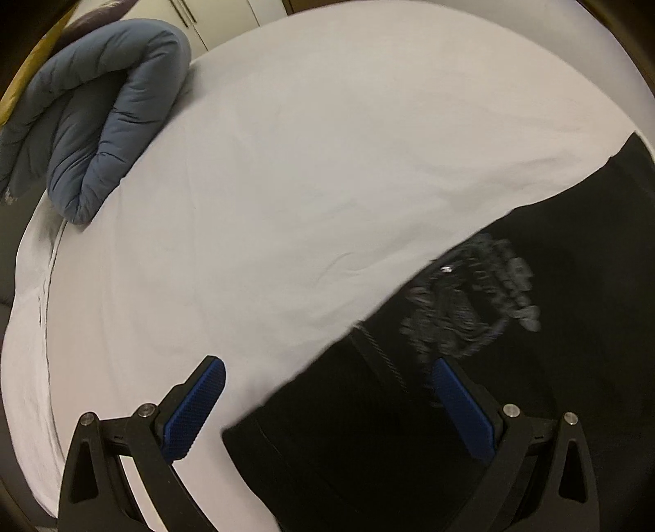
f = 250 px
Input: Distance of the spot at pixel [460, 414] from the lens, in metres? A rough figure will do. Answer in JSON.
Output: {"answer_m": 0.08}
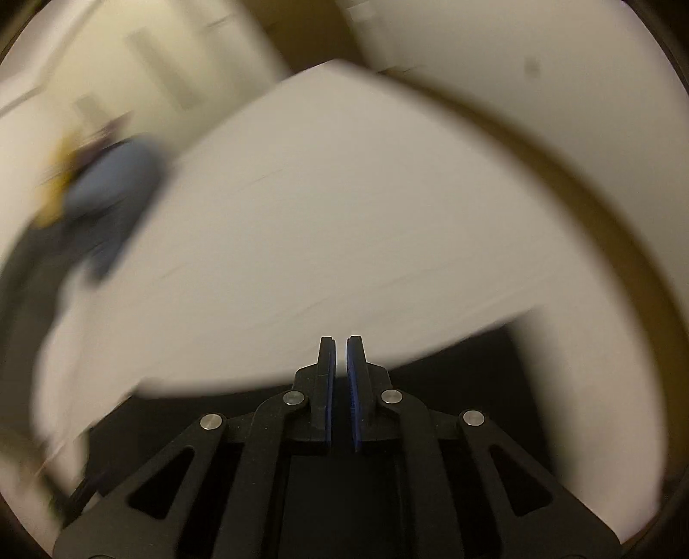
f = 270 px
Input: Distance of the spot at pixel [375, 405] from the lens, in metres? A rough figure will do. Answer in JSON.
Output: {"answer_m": 0.08}
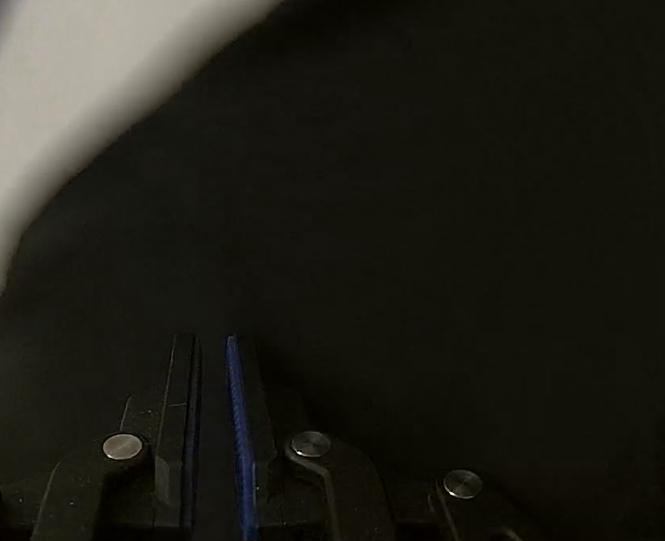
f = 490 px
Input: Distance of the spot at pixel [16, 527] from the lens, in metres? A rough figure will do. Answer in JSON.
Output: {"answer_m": 0.06}
